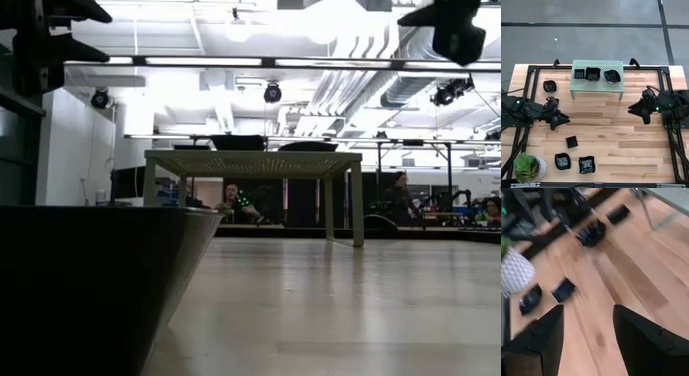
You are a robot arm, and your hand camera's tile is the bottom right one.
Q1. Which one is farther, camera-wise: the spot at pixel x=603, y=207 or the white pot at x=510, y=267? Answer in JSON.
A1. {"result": "spot at pixel x=603, y=207"}

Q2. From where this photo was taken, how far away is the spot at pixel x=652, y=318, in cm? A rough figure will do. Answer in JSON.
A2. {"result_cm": 36}

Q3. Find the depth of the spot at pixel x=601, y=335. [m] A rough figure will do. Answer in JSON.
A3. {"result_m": 0.39}

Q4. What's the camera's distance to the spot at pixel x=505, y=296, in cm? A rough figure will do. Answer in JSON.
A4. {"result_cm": 66}

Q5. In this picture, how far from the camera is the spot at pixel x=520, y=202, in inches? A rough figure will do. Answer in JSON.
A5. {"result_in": 13}

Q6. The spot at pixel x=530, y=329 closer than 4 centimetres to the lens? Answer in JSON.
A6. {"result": false}

